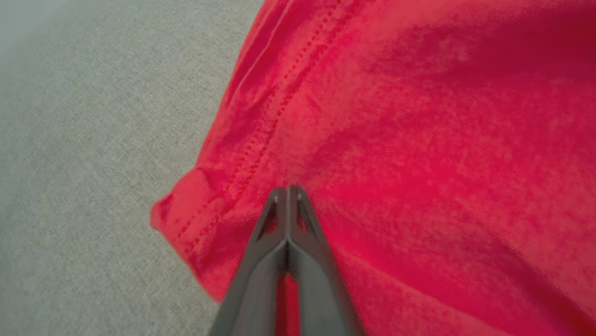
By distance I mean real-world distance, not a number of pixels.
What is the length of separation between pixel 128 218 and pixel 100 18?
231mm

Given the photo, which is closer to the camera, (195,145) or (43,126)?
(195,145)

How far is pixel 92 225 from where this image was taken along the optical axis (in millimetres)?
142

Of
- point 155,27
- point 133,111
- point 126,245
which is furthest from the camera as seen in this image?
point 155,27

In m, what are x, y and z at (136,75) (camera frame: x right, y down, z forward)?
(-0.110, -0.063, 0.194)

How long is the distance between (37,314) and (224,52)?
6.79 inches

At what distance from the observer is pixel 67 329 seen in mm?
120

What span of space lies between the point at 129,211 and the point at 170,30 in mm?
144

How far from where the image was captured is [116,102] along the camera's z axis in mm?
185

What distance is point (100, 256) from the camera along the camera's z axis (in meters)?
0.132

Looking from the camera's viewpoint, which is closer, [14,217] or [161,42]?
[14,217]

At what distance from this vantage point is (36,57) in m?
0.261

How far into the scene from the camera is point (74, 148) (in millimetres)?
175

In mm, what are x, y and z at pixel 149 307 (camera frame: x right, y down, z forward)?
(-61, 57, 114)

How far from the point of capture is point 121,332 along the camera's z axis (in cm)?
11.3

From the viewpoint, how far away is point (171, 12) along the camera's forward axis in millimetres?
229

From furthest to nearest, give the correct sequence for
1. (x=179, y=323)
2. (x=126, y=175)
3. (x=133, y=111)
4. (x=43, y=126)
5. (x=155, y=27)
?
1. (x=155, y=27)
2. (x=43, y=126)
3. (x=133, y=111)
4. (x=126, y=175)
5. (x=179, y=323)

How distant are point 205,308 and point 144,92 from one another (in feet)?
0.458

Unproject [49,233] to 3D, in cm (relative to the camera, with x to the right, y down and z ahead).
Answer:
(-13.5, 3.6, 14.8)

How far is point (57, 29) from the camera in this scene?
0.928 feet

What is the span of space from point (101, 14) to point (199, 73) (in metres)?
0.182

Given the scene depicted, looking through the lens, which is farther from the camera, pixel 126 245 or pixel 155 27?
pixel 155 27

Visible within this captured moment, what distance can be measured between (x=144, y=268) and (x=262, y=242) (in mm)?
76
